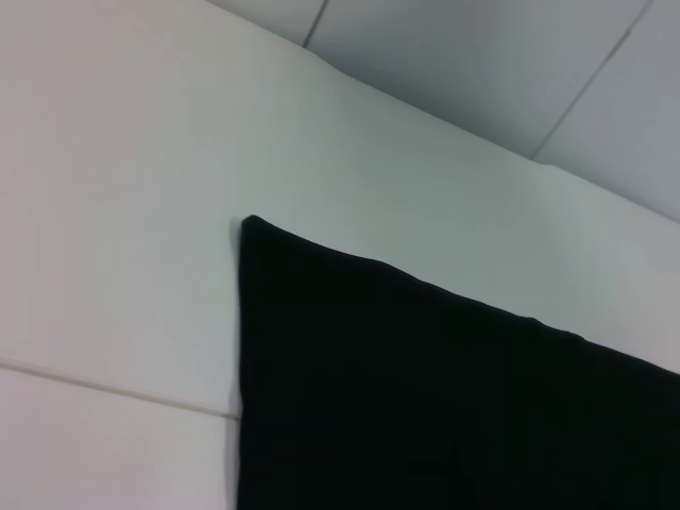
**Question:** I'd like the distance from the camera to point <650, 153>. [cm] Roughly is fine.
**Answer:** Close to 88 centimeters.

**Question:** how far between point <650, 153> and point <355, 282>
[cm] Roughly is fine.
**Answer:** Straight line: 63 centimeters.

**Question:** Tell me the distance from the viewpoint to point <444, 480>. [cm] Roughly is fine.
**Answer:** Approximately 34 centimeters.

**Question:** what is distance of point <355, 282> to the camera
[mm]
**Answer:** That's 435 millimeters.

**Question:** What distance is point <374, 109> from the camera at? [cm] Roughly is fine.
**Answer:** That's 72 centimeters.

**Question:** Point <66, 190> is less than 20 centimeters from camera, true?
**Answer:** no

